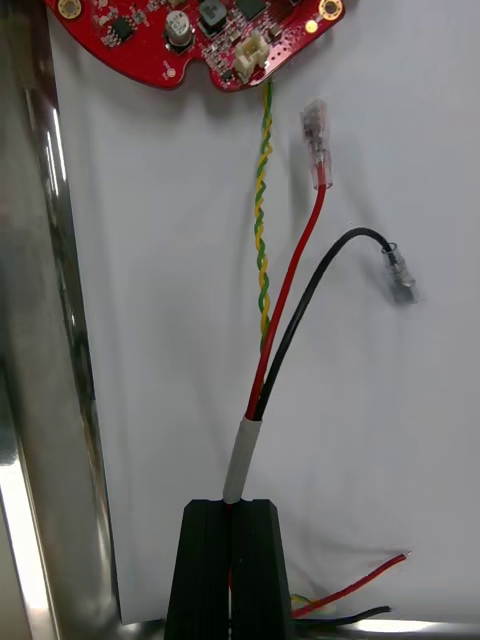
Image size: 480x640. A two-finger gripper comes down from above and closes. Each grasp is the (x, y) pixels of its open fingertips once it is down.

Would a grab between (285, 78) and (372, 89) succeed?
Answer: No

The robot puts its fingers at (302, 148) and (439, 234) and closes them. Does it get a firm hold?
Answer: No

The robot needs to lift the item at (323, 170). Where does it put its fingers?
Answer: [[249, 285], [331, 311]]

